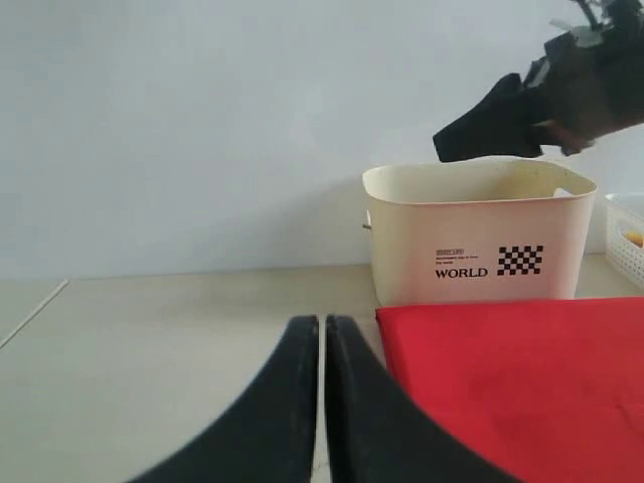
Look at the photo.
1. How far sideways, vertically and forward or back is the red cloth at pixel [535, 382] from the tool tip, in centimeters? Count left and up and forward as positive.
[-18.5, -21.1, +25.4]
